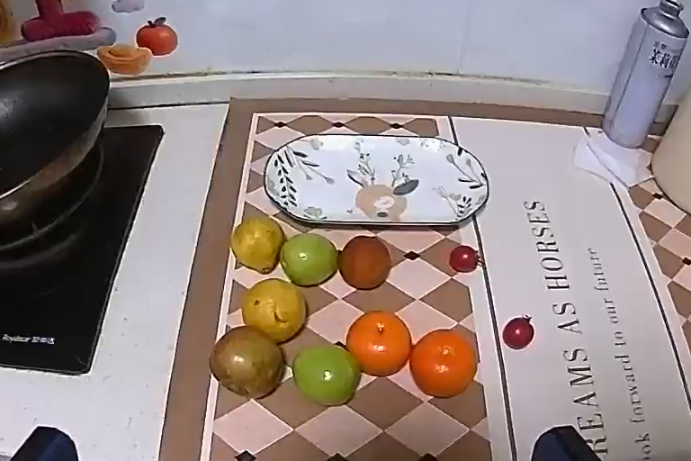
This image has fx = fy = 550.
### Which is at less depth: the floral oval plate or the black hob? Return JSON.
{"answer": "black hob"}

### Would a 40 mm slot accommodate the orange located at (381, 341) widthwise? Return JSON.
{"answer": false}

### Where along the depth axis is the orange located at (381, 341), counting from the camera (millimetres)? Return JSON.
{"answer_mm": 515}

